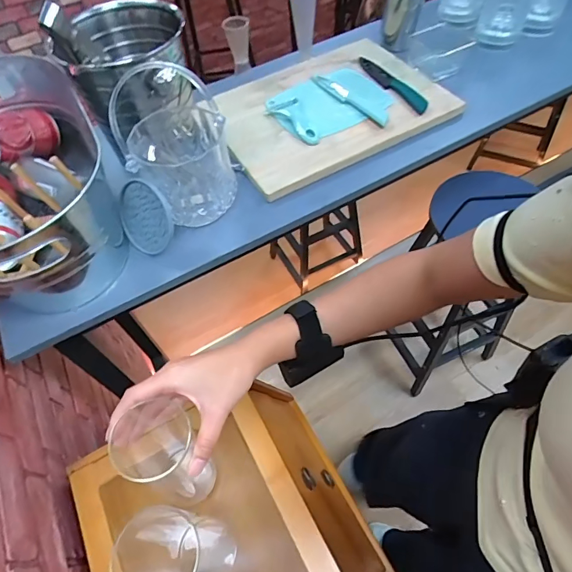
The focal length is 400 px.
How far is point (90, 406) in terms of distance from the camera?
713 mm

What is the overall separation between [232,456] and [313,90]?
1.924 feet

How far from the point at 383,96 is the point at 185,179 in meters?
0.369

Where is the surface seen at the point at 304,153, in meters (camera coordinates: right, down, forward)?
(0.029, -0.200, 0.610)

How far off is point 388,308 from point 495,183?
0.710 meters

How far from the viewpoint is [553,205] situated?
28.1 cm

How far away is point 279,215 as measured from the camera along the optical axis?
22.40 inches

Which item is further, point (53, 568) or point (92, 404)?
point (92, 404)

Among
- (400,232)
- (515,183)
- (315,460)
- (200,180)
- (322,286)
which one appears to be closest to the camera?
(200,180)

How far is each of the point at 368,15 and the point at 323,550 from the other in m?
2.281

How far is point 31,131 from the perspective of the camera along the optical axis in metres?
0.585

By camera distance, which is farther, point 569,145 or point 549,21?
point 569,145

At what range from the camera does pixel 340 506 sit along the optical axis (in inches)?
22.40

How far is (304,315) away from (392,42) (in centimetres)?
65.8

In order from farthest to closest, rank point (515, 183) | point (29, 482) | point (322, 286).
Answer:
point (322, 286), point (515, 183), point (29, 482)

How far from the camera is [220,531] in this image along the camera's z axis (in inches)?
18.14

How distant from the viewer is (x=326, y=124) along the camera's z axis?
0.635 meters

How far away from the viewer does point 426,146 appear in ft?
2.032

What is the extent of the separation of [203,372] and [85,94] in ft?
1.401

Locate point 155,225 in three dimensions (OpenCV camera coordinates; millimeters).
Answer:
(-168, -78, 520)

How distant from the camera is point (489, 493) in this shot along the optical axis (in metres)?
0.394

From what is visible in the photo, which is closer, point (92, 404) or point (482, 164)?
point (92, 404)

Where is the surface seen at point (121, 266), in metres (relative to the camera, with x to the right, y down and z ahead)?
(-0.220, -0.026, 0.539)
